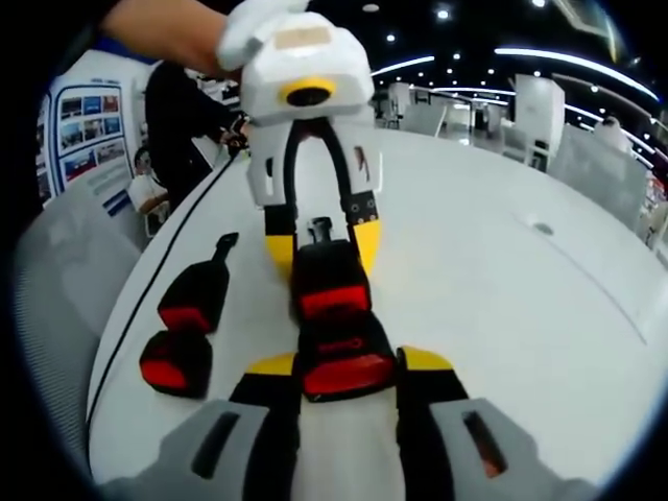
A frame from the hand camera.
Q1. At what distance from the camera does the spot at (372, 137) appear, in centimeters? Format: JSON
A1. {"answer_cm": 14.0}

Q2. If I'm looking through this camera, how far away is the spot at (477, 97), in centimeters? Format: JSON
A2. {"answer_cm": 374.6}

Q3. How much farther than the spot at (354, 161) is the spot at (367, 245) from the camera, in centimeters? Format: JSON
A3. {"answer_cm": 2.3}

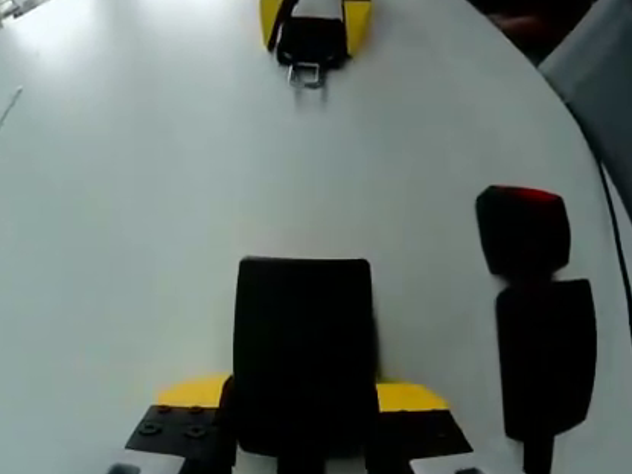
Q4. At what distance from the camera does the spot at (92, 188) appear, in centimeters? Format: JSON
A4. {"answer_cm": 16.5}

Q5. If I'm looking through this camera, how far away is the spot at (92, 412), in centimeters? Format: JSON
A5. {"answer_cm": 11.2}

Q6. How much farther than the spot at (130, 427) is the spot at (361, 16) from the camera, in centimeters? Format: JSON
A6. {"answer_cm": 8.8}

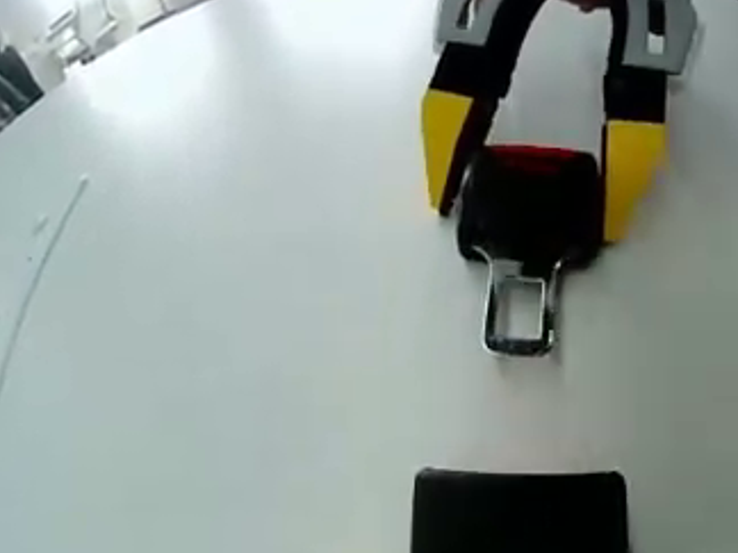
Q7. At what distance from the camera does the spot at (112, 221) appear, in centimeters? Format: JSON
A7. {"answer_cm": 27.3}

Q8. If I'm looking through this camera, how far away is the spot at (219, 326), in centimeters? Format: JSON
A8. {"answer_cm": 19.2}

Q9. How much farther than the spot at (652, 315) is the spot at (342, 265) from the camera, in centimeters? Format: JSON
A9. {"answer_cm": 4.7}

